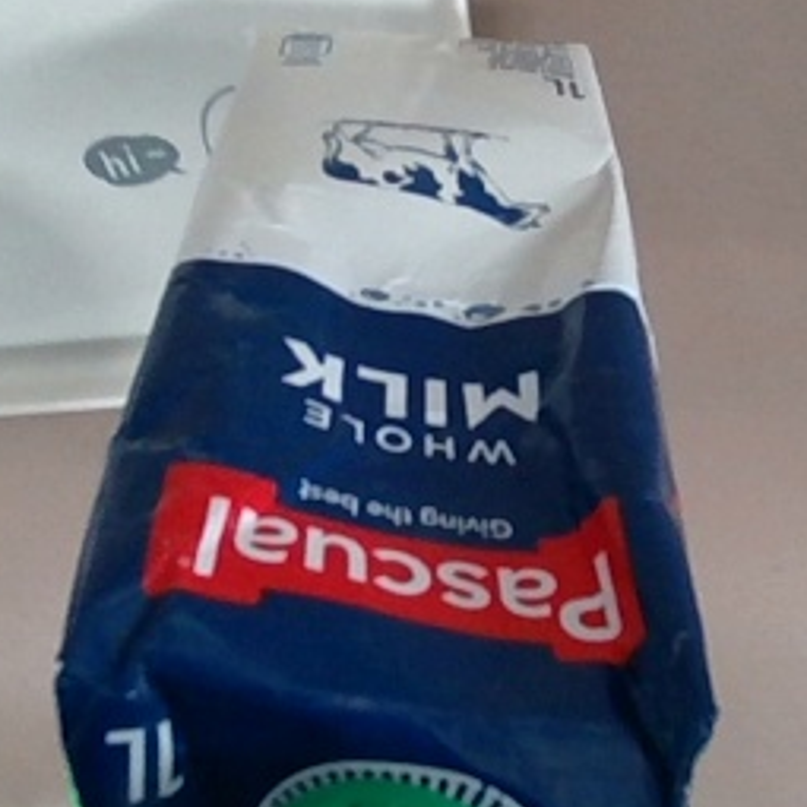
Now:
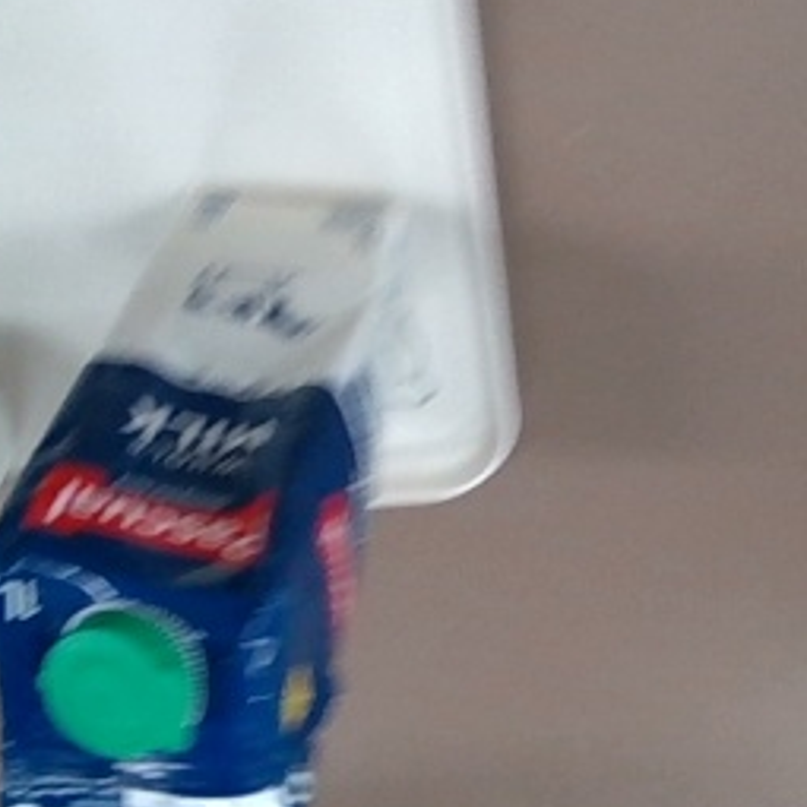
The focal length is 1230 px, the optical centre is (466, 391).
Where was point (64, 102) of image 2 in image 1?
out of view
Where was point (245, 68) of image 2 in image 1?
out of view
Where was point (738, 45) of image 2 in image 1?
out of view
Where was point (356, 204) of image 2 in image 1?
[300, 5]
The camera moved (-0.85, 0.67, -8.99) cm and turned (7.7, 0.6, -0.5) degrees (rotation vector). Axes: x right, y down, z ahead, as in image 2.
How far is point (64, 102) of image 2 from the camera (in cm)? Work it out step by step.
Match in image 1: out of view, so can't triangulate
Depth by eye ≈ 40.9 cm
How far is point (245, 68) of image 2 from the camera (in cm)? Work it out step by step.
Match in image 1: out of view, so can't triangulate
Depth by eye ≈ 39.9 cm
